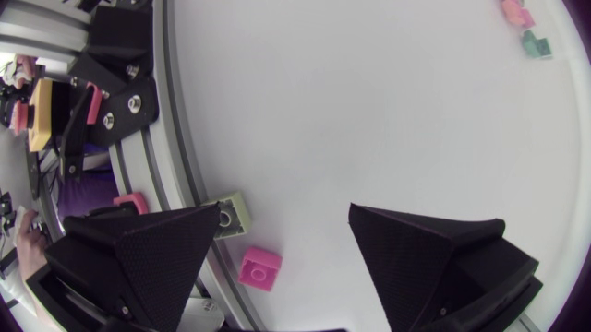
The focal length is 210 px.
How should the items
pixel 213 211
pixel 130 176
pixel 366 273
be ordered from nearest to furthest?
pixel 213 211 → pixel 130 176 → pixel 366 273

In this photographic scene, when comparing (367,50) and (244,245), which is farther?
(244,245)

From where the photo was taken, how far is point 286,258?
0.18 metres

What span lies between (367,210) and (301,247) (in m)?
0.11

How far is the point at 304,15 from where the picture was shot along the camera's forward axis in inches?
6.00

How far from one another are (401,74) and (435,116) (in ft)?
0.16

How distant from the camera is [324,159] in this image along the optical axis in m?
0.16

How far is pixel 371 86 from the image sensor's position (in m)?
0.15

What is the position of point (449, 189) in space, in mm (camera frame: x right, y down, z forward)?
(153, 32, 154)

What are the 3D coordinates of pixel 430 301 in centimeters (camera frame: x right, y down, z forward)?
(4.0, 4.1, 3.7)

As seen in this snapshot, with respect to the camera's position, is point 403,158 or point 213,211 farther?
point 403,158

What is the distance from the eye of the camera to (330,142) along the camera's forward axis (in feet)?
0.53

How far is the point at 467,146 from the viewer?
147mm

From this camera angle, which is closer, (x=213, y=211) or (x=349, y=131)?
(x=213, y=211)

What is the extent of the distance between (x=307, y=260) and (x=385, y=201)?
8.7cm

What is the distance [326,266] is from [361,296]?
0.200 feet

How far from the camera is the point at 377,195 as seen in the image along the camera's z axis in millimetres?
162

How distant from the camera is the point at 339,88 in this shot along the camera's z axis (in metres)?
0.16

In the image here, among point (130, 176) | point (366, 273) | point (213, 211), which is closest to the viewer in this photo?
point (213, 211)

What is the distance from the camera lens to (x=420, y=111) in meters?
0.15

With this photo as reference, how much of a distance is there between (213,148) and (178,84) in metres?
0.07

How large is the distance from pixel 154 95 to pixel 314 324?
0.910 ft

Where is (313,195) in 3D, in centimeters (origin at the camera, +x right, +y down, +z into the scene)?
(2.1, 3.3, 16.8)
